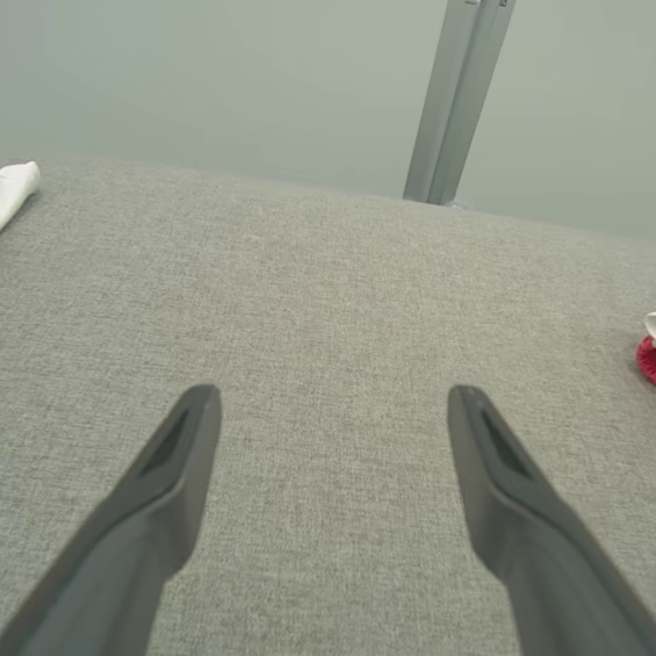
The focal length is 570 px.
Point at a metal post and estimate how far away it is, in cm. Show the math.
Position in the image: (474, 28)
Endpoints: (431, 75), (486, 92)
Apparent span = sqrt((486 - 431)^2 + (92 - 75)^2) = 58 px
Actual span ≈ 6.8 cm
Depth = focal length * actual span / apparent span = 570 * 6.8 / 58 = 66.8 cm
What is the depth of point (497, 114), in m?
0.675
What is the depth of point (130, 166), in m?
0.391
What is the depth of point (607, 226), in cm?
75.8
